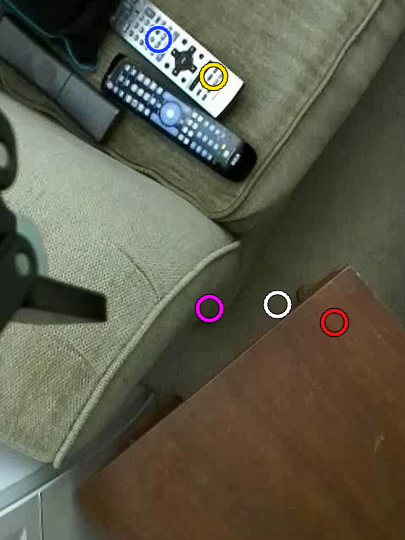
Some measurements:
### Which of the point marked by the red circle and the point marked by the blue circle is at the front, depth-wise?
The point marked by the red circle

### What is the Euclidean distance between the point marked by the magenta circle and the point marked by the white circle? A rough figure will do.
43 cm

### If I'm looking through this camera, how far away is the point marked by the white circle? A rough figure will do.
122 cm

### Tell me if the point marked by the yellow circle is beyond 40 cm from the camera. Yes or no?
Yes

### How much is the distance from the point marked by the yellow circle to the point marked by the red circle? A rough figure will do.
34 cm

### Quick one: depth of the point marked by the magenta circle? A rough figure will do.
81 cm

